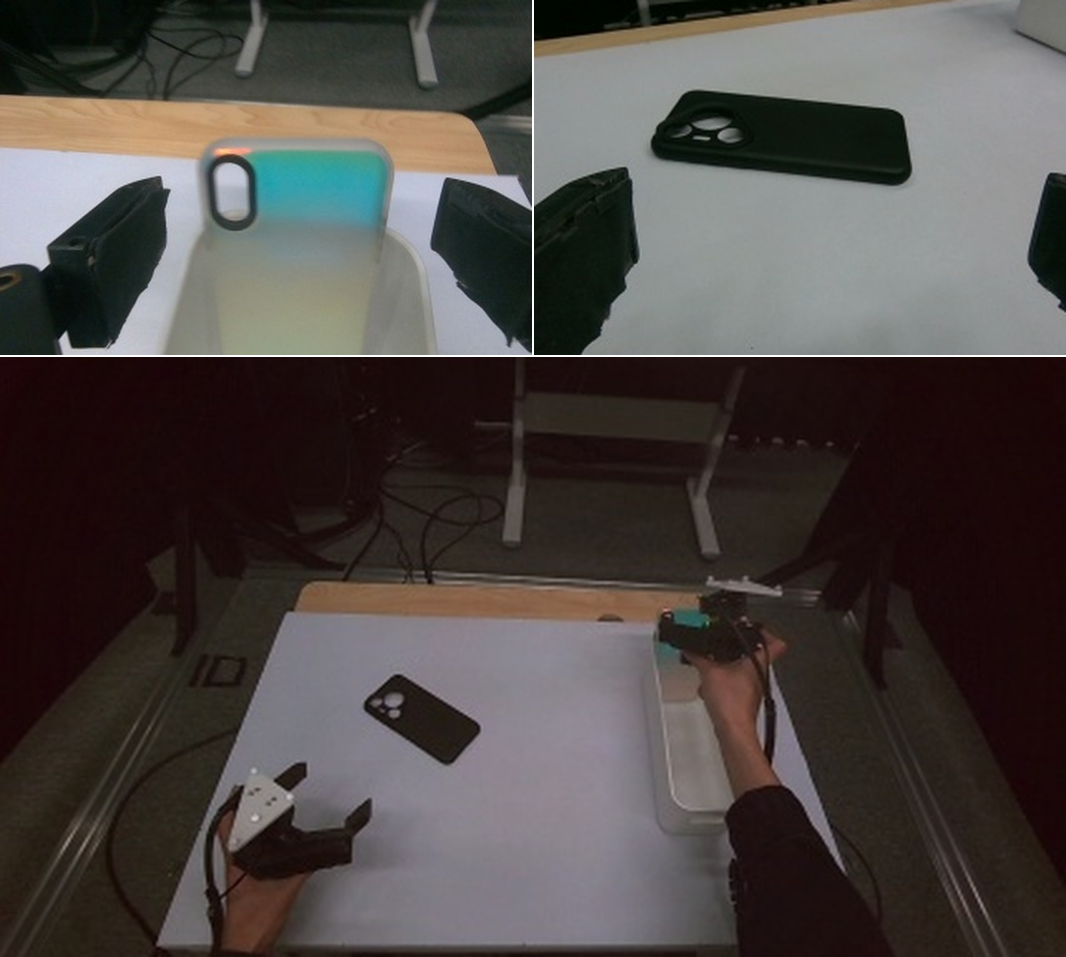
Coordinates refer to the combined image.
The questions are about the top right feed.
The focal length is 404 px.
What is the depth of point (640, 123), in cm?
28.5
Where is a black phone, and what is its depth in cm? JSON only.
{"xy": [789, 136], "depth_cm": 26.2}
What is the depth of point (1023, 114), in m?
0.318
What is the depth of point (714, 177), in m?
0.243
